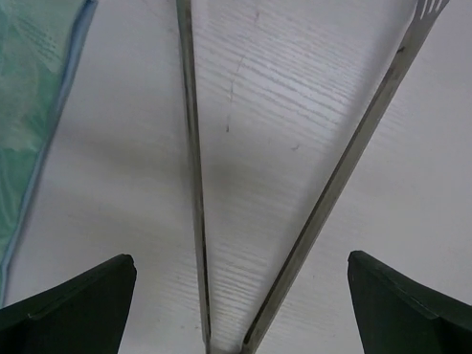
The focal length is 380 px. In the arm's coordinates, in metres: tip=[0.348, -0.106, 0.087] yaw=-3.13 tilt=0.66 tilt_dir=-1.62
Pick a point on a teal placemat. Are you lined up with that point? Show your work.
Teal placemat: pixel (14, 33)
Where the gripper would land if it went straight down: (238, 222)
Error right in the picture ≈ -0.103 m
Error up in the picture ≈ 0.097 m
Picture right, in the arm's axes = (cos(yaw), sin(yaw)) = (cos(-3.13), sin(-3.13)) = (-1.000, -0.012)
Picture up, in the arm's axes = (-sin(yaw), cos(yaw)) = (0.012, -1.000)
Move = error right * picture right + error up * picture up = -0.103 * (-1.000, -0.012) + 0.097 * (0.012, -1.000) = (0.104, -0.096) m
Goal = tip + move = (0.348, -0.106) + (0.104, -0.096) = (0.452, -0.202) m
Length of the move = sqrt(0.104^2 + (-0.096)^2) = 0.142 m
Lined up (within 0.02 m)? 0.142 >= 0.02, so no
